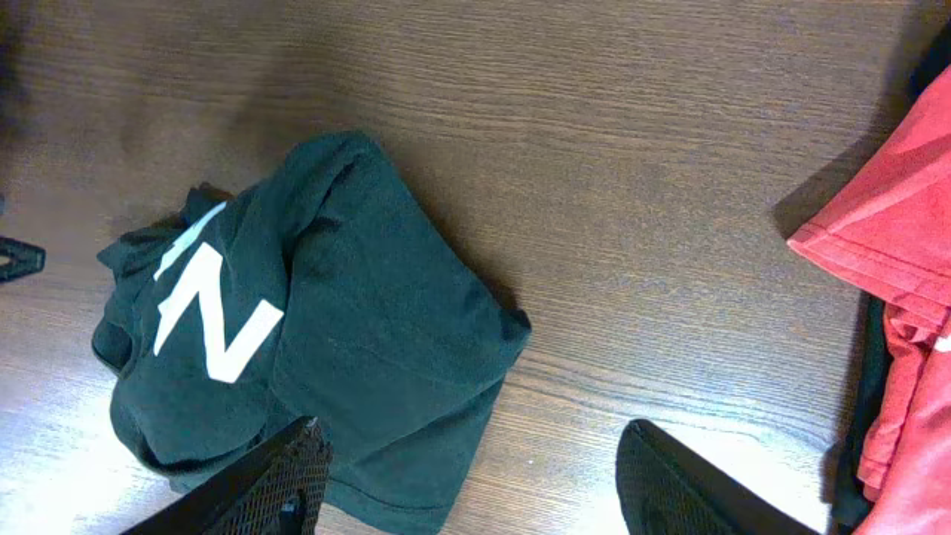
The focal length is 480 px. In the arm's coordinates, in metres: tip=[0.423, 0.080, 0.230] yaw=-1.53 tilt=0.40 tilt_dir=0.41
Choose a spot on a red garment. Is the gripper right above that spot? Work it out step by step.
Red garment: at (877, 238)
Going straight down, the gripper lands at: (525, 298)
Gap right in the image: about 0.206 m
Gap up in the image: about 0.043 m
Image right, in the arm's axes = (cos(yaw), sin(yaw)) = (cos(-1.53), sin(-1.53)) = (0.041, -0.999)
Image up, in the arm's axes = (-sin(yaw), cos(yaw)) = (0.999, 0.041)
Move = gap right * image right + gap up * image up = 0.206 * (0.041, -0.999) + 0.043 * (0.999, 0.041) = (0.051, -0.204) m
New position = tip + move = (0.423, 0.080) + (0.051, -0.204) = (0.474, -0.124) m
Length of the move = sqrt(0.051^2 + (-0.204)^2) = 0.210 m
Lined up (within 0.02 m)? 0.210 >= 0.02, so no
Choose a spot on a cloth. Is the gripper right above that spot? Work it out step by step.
Cloth: at (299, 306)
Going straight down, the gripper lands at: (525, 298)
Gap right in the image: about -0.119 m
Gap up in the image: about 0.003 m
Image right, in the arm's axes = (cos(yaw), sin(yaw)) = (cos(-1.53), sin(-1.53)) = (0.041, -0.999)
Image up, in the arm's axes = (-sin(yaw), cos(yaw)) = (0.999, 0.041)
Move = gap right * image right + gap up * image up = -0.119 * (0.041, -0.999) + 0.003 * (0.999, 0.041) = (-0.002, 0.119) m
New position = tip + move = (0.423, 0.080) + (-0.002, 0.119) = (0.421, 0.199) m
Length of the move = sqrt((-0.002)^2 + 0.119^2) = 0.119 m
Lined up (within 0.02 m)? 0.119 >= 0.02, so no
